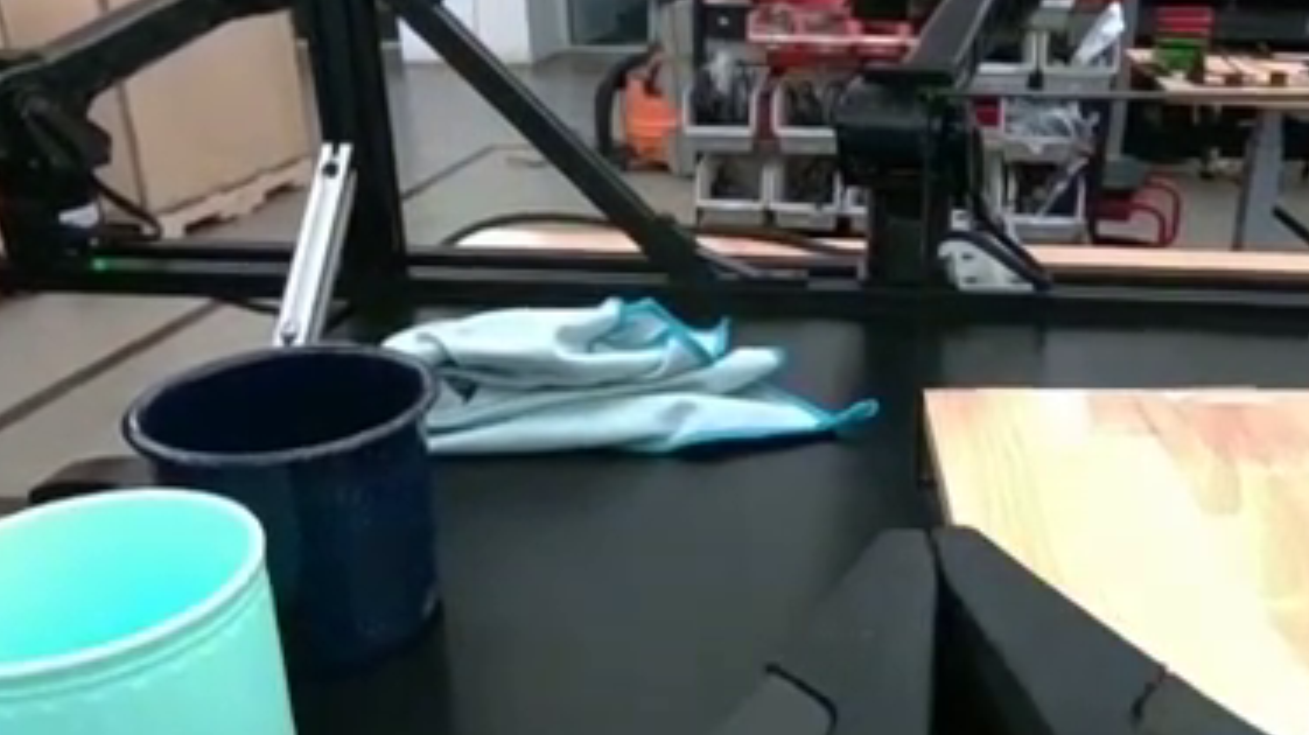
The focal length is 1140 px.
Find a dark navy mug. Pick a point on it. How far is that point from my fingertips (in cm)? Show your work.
Where the fingertips would meet: at (925, 577), depth ≈ 10.9 cm
Dark navy mug: at (292, 495), depth ≈ 36.0 cm
Forward = object depth − fingertip depth = 36.0 − 10.9 = 25.1 cm
Right of the fingertips ≈ -17.6 cm
Down from the fingertips ≈ 1.7 cm
Straight-line distance = √(forward² + right² + down²) = √(25.1² + (-17.6)² + 1.7²) = 30.7 cm
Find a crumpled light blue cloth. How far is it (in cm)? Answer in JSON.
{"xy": [607, 365], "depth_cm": 56.6}
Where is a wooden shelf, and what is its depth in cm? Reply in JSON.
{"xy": [1282, 568], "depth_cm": 38.2}
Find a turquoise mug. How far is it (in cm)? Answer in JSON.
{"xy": [57, 670], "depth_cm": 25.2}
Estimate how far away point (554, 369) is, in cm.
56.1
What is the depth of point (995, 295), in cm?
74.8
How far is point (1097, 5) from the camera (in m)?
2.446
